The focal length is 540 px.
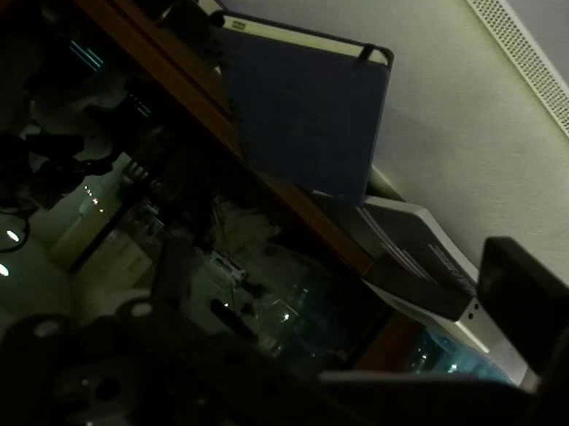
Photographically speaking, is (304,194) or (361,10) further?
(304,194)

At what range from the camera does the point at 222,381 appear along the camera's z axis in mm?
86

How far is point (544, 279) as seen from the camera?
136 millimetres

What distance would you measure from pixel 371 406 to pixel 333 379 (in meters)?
0.011

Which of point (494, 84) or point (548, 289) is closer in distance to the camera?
point (548, 289)

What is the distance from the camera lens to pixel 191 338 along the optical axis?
9.8 cm

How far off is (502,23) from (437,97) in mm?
88

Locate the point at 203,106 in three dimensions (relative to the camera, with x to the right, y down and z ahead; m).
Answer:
(-0.098, -0.129, 0.640)

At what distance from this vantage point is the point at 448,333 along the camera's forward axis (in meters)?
0.634

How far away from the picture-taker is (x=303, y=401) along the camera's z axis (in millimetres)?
82

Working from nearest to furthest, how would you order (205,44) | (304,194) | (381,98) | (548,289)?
(548,289), (381,98), (205,44), (304,194)

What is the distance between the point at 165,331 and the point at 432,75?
48.6 cm

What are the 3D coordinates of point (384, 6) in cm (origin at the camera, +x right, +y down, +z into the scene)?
(9.3, -19.4, 50.7)

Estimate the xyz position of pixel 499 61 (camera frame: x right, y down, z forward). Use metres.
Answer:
(0.216, -0.154, 0.560)

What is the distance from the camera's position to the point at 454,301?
22.38 inches

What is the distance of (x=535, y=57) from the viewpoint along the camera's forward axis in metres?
0.535

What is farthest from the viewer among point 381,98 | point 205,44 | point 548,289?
point 205,44

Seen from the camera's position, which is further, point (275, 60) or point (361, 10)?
point (361, 10)

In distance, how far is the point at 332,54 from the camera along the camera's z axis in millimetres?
390

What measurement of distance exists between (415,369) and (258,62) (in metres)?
0.534

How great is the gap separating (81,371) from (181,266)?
38 millimetres

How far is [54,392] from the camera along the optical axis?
89 mm
